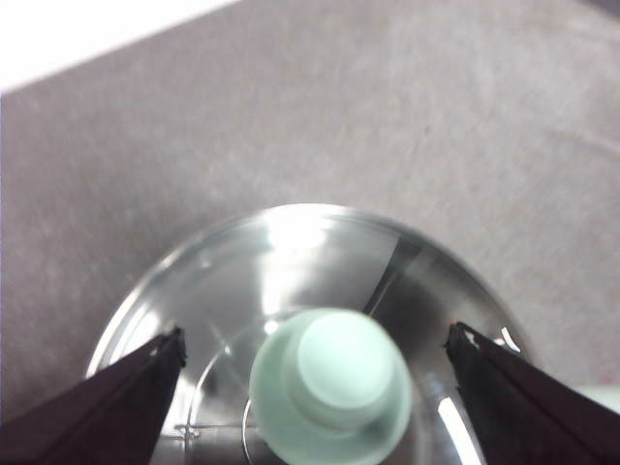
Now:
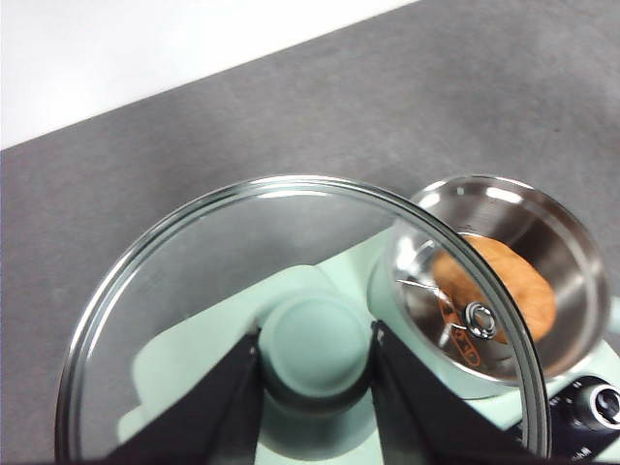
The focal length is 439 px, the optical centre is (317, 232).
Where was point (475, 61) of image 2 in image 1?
[315, 60]
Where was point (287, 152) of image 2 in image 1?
[47, 215]
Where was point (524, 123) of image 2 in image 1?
[385, 127]
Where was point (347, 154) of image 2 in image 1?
[144, 203]
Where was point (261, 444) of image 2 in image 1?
moved
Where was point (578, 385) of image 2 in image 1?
out of view
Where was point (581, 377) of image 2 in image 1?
out of view
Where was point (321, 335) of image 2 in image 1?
moved
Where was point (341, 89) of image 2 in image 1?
[135, 114]
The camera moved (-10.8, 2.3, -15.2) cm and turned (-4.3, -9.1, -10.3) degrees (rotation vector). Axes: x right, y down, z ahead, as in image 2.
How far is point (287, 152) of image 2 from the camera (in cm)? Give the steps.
In image 1: (47, 215)
Lens distortion: small
Corrected for the turn = (47, 215) rotated by (4.3, 9.1, 10.3) degrees = (142, 146)
Disparity in x = 142 - 287 = -145 px
Pixels from centre = 142 - 317 = -175 px
Depth = (focal length * move right - pixels from centre * move ahead) / disparity = (439 * (-10.8) - (-175) * (-15.2)) / (-145) = (-4741.2 - 2660) / (-145) = -7401.2 / (-145) = 51.0 cm
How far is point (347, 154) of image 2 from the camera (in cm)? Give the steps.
In image 1: (144, 203)
Lens distortion: small
Corrected for the turn = (144, 203) rotated by (4.3, 9.1, 10.3) degrees = (229, 149)
Disparity in x = 229 - 347 = -118 px
Pixels from centre = 229 - 317 = -88 px
Depth = (focal length * move right - pixels from centre * move ahead) / disparity = (439 * (-10.8) - (-88) * (-15.2)) / (-118) = (-4741.2 - 1337.6) / (-118) = -6078.8 / (-118) = 51.5 cm
